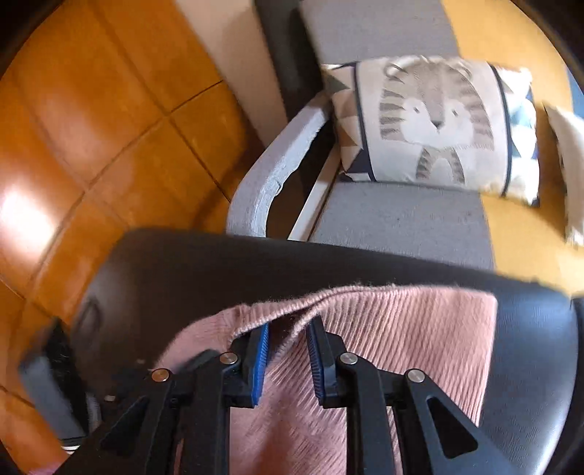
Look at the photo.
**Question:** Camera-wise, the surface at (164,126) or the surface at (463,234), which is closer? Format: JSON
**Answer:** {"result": "surface at (463,234)"}

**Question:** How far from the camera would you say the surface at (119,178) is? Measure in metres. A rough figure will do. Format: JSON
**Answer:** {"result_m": 0.53}

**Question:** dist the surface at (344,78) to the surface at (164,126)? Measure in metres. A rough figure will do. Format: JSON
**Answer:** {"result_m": 0.61}

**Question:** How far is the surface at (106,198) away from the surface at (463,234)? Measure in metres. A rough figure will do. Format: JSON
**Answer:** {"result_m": 0.90}

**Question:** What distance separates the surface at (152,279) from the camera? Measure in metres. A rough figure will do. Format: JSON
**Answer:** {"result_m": 0.30}

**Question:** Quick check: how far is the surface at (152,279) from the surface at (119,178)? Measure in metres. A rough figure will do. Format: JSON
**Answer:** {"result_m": 0.47}

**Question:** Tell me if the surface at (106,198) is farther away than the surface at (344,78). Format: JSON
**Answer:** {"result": true}

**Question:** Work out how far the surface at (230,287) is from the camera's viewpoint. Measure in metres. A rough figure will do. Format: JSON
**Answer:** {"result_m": 0.22}

